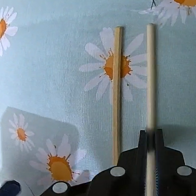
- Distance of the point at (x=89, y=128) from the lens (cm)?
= 14.4
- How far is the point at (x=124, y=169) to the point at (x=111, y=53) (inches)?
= 3.3
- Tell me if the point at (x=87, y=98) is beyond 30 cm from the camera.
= No.
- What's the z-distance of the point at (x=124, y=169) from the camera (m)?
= 0.081
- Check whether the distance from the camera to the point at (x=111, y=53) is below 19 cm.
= Yes.
